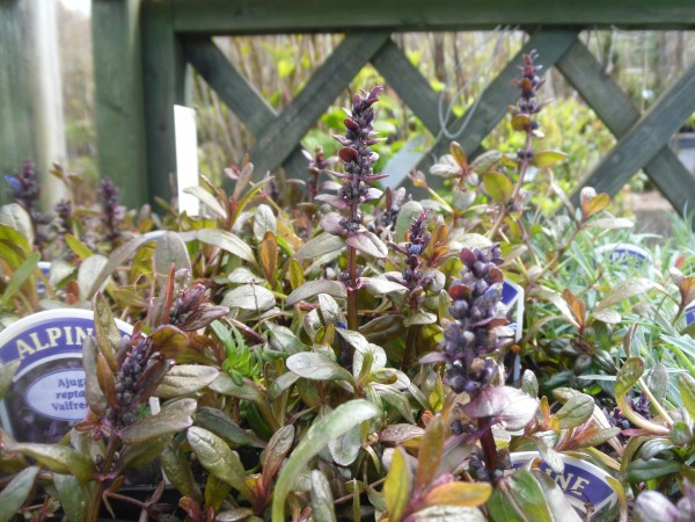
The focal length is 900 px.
Which is closest to the camera between the plant stem seen at [516, 188] and the round blue plant label seen at [576, 481]?
The round blue plant label.
I'm curious how wide the white plastic plant tag seen at [187, 158] is. In cm, please.
Around 1.5 centimeters.
So which is further, the ajuga plant seen at [356, 195] or the white plastic plant tag seen at [187, 158]?
The white plastic plant tag.
I need the width of the plant stem seen at [516, 188]. In cm, please.
Around 0.4 centimeters.
How wide do my fingers need to spread to hold the green leaf seen at [57, 458]? In cm, please.
Around 1.2 centimeters.
